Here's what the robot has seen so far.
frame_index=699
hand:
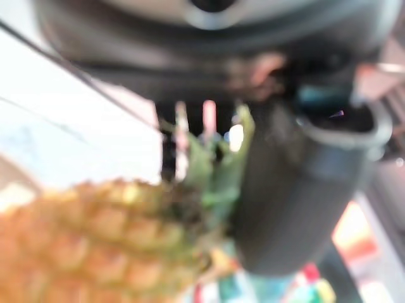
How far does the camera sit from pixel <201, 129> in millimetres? about 117 millimeters
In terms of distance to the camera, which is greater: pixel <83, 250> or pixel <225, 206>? pixel <225, 206>
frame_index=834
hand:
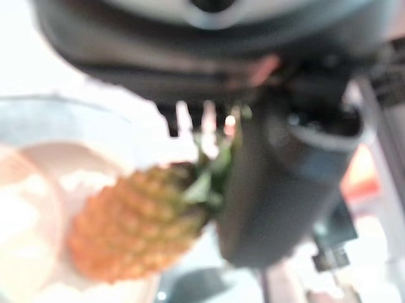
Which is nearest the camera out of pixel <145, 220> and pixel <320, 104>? pixel <320, 104>
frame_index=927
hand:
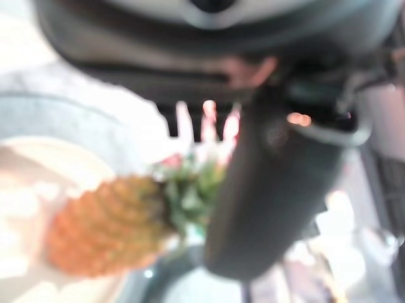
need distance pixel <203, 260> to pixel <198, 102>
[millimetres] about 76 millimeters
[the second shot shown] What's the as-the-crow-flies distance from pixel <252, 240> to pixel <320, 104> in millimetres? about 59 millimeters
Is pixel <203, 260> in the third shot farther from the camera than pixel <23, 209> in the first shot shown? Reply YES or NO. YES
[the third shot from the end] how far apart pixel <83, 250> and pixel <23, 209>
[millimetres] about 34 millimeters
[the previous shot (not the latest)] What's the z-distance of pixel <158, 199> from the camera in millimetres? about 130 millimeters
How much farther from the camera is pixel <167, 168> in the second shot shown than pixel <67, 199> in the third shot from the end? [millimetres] 54 millimeters
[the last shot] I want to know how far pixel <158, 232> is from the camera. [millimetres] about 149 millimeters
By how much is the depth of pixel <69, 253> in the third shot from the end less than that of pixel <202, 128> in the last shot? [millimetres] 91 millimeters
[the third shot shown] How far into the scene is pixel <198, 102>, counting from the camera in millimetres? about 73 millimeters
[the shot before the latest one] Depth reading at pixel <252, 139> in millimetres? about 63 millimeters
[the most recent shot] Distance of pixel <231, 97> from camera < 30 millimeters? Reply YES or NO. NO
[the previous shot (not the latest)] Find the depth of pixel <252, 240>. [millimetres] about 82 millimeters
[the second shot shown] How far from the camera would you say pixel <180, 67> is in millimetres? about 50 millimeters
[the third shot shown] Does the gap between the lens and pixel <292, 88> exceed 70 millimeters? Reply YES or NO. NO
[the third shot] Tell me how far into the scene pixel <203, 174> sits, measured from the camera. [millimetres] about 139 millimeters
